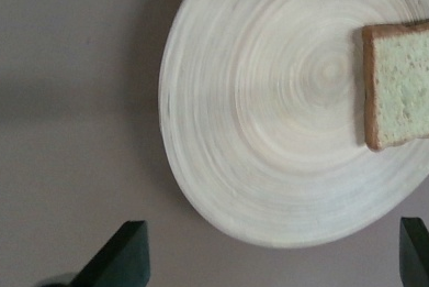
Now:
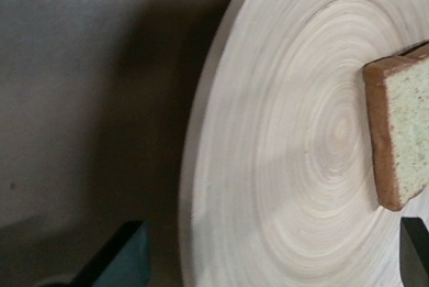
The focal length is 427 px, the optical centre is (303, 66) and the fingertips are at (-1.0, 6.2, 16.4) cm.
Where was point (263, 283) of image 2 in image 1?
[231, 153]
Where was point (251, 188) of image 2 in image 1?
[230, 88]
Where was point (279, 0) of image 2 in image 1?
out of view
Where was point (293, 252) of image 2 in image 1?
[266, 145]
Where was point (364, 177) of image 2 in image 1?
[353, 117]
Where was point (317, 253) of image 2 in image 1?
[291, 155]
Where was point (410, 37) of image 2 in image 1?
[424, 12]
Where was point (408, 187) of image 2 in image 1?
[389, 136]
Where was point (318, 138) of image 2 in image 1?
[305, 71]
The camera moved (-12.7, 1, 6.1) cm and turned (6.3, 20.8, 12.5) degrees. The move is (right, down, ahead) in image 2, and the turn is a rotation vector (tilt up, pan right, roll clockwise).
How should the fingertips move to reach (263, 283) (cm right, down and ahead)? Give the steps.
Same point in image 1: (231, 153)
Lens distortion: small
Without the rotation = (231, 153) rotated by (-6.3, -20.8, -12.5) degrees = (80, 254)
Shift in x = 80 - 263 = -183 px
Pixels from centre = 80 - 303 = -223 px
Depth = (focal length * move right - pixels from centre * move ahead) / shift = (427 * (-12.7) - (-223) * 6.1) / (-183) = (-5422.9 - (-1360.3)) / (-183) = -4062.6 / (-183) = 22.2 cm
Right of the camera = (x - centre x) * depth / focal length = (263 - 303) * 22.2 / 427 = -2.1 cm
Down from the camera = (y - centre y) * depth / focal length = (283 - 66) * 22.2 / 427 = 11.3 cm
From the fingertips = (right, down, depth) - fingertips = (-2.1, 11.3, 22.2) - (-1.0, 6.2, 16.4) = (-1.1, 5.1, 5.8) cm
Between the fingers? no
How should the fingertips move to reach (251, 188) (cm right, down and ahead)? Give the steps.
Same point in image 1: (230, 88)
Lens distortion: small
Without the rotation = (230, 88) rotated by (-6.3, -20.8, -12.5) degrees = (64, 179)
Shift in x = 64 - 251 = -187 px
Pixels from centre = 64 - 303 = -239 px
Depth = (focal length * move right - pixels from centre * move ahead) / shift = (427 * (-12.7) - (-239) * 6.1) / (-187) = (-5422.9 - (-1457.9)) / (-187) = -3965 / (-187) = 21.2 cm
Right of the camera = (x - centre x) * depth / focal length = (251 - 303) * 21.2 / 427 = -2.6 cm
Down from the camera = (y - centre y) * depth / focal length = (188 - 66) * 21.2 / 427 = 6.1 cm
From the fingertips = (right, down, depth) - fingertips = (-2.6, 6.1, 21.2) - (-1.0, 6.2, 16.4) = (-1.6, -0.1, 4.8) cm
Between the fingers? no
